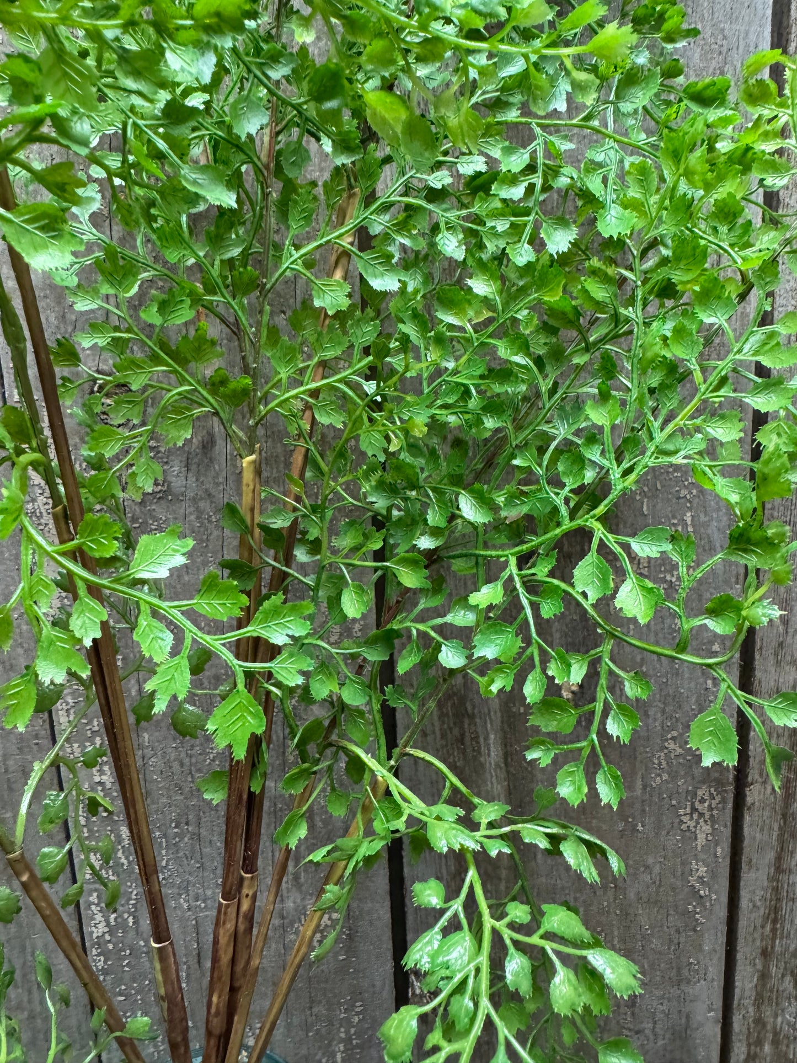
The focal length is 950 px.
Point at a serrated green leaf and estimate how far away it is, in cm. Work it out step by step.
Position in the image: (236, 722)
Endpoints: (234, 758), (246, 690)
Apparent span = sqrt((246 - 234)^2 + (758 - 690)^2) = 69 px
Actual span: about 3.6 cm
Depth = focal length * actual span / apparent span = 950 * 3.6 / 69 = 49.6 cm
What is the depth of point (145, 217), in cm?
53.0
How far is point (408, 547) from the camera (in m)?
0.623
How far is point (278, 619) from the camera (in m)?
0.528
